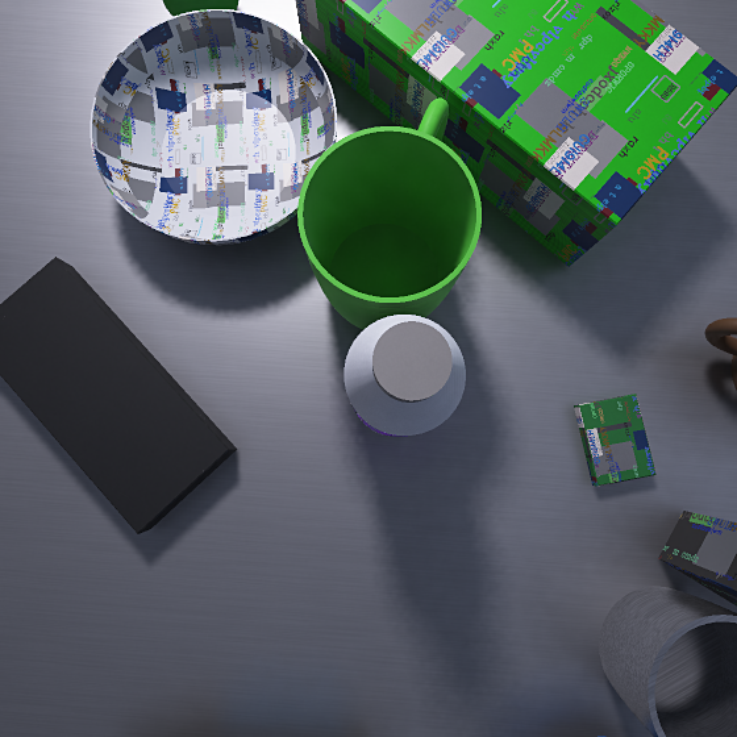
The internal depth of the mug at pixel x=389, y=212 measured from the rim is 10 cm.
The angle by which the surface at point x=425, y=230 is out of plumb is 7°.
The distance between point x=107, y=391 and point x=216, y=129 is 18 cm.
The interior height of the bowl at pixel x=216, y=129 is 4 cm.
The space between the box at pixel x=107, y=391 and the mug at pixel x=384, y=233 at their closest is 10 cm.
